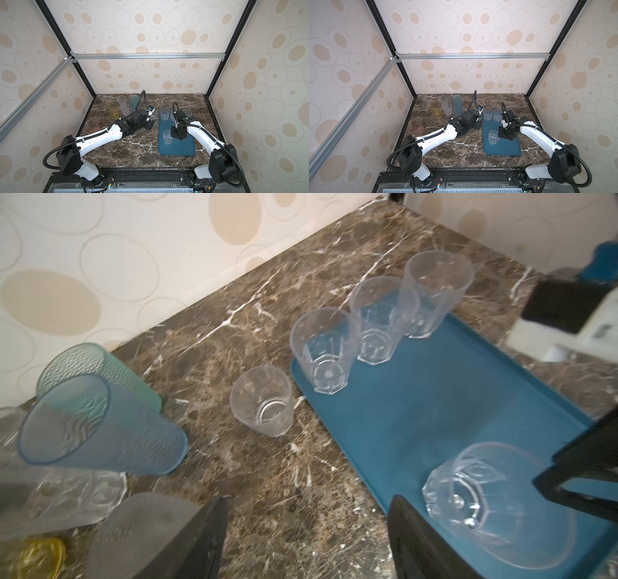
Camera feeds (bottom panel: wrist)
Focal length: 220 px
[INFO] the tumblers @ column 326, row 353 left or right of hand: right
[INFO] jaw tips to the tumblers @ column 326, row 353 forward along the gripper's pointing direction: 10.5in
